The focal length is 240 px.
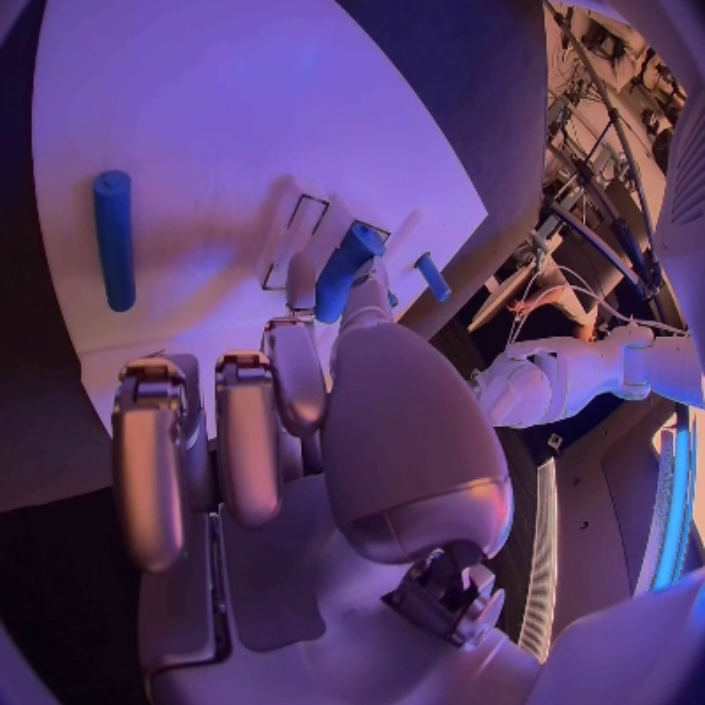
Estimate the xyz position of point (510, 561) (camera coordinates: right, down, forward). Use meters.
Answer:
(1.238, 1.316, 1.358)

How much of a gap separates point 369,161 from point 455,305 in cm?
53.1

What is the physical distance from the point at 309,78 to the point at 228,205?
0.059m

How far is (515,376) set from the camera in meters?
0.315

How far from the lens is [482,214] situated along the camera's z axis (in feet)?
0.854

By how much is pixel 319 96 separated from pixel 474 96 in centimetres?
12.3

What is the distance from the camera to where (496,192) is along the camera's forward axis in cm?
24.3

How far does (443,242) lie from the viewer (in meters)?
0.253

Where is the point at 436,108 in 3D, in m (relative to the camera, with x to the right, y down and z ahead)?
(0.055, -0.121, 0.111)

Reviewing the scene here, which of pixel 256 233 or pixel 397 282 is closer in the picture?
pixel 256 233

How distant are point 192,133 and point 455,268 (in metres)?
0.385

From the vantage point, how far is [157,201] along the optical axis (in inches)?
2.69

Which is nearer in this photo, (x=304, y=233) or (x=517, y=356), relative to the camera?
(x=304, y=233)

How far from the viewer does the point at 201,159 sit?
69mm

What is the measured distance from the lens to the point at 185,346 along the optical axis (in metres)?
0.142

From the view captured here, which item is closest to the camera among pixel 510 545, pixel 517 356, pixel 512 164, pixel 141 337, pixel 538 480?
pixel 141 337

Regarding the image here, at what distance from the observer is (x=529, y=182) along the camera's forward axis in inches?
10.94

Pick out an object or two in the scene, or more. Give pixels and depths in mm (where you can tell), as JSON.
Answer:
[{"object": "longer blue rod", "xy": [113, 237]}, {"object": "short blue peg", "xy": [346, 270], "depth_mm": 137}]
